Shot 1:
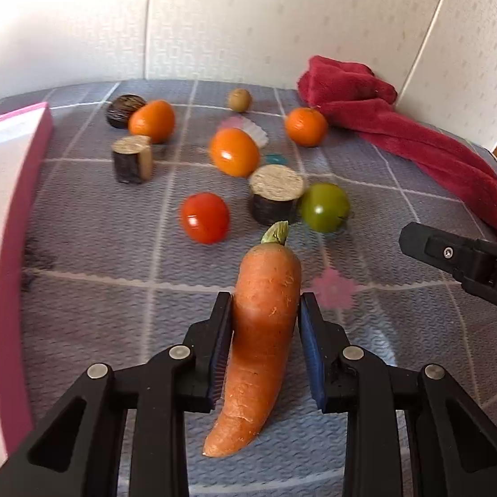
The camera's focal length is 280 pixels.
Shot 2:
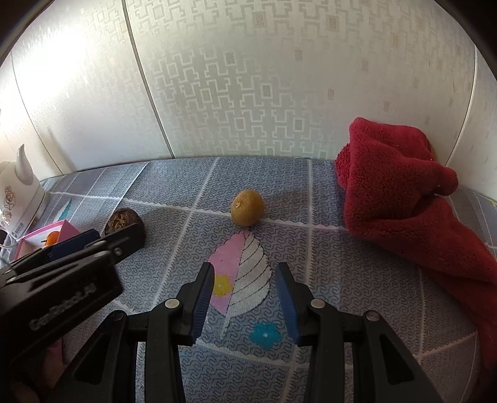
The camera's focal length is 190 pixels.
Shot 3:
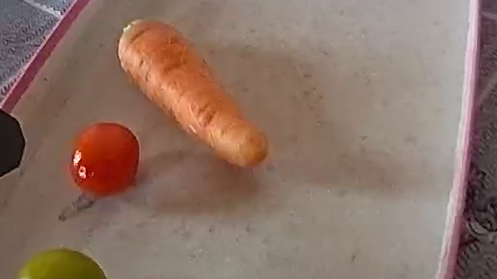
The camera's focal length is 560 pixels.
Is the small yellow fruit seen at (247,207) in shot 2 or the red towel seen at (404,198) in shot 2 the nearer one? red towel
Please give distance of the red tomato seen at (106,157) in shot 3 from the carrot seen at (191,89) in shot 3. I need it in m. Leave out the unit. 0.042
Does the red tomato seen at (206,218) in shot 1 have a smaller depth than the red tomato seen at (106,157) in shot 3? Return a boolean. true
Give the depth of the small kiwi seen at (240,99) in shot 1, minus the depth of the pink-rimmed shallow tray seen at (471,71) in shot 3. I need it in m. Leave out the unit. 0.076
